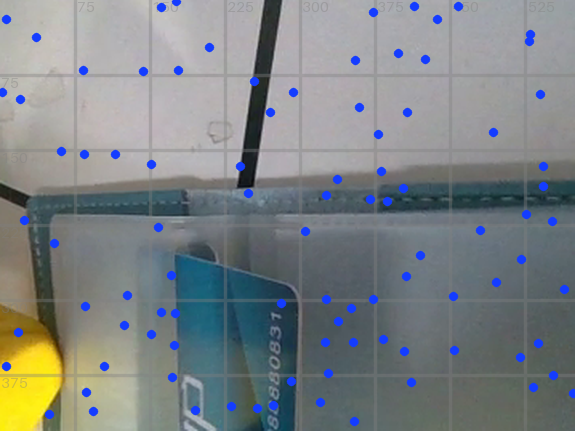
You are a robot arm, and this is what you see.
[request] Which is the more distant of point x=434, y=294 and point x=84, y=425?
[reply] That's point x=84, y=425.
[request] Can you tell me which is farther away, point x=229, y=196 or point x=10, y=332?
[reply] Point x=10, y=332 lies farther out.
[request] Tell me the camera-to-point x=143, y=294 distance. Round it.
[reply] 14cm, roughly.
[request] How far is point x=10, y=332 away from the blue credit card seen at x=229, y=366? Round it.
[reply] ~7cm
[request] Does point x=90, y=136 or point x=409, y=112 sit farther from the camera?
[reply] Point x=90, y=136 is the farther one.
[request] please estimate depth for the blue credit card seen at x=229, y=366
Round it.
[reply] The camera is 10cm from the blue credit card seen at x=229, y=366.
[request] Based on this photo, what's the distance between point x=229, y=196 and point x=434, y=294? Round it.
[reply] About 4cm apart.
